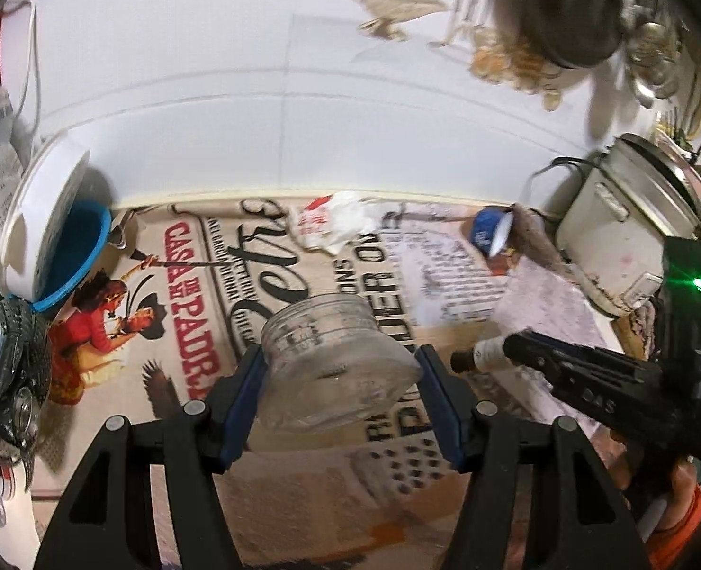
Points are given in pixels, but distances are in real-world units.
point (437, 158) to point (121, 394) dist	450 mm.
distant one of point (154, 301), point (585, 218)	Point (585, 218).
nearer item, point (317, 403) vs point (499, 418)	Point (499, 418).
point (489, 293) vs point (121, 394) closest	Point (121, 394).
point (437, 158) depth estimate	353 mm.
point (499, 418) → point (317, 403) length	64 mm.
